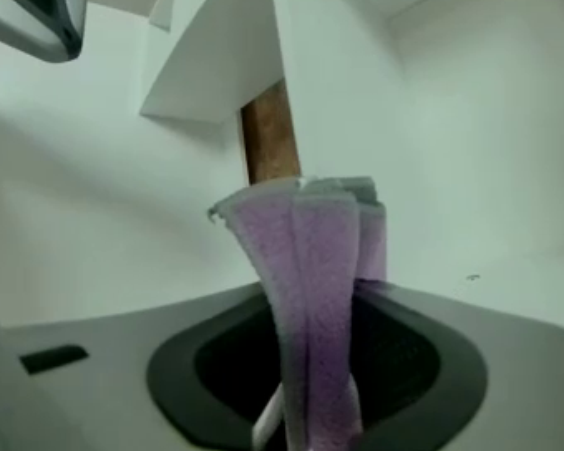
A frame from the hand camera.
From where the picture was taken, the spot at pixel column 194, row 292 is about 60.4 cm away.
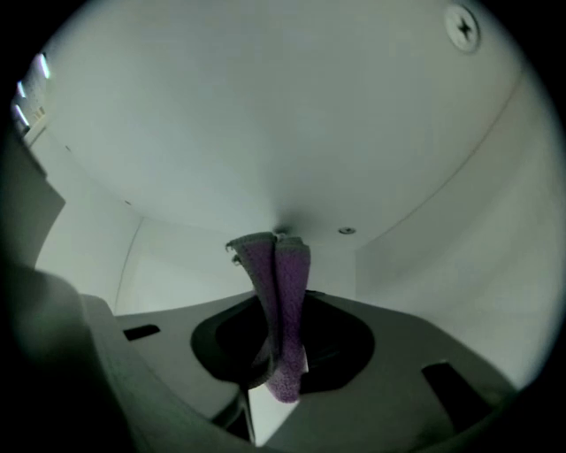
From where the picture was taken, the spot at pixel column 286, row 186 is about 8.4 cm away.
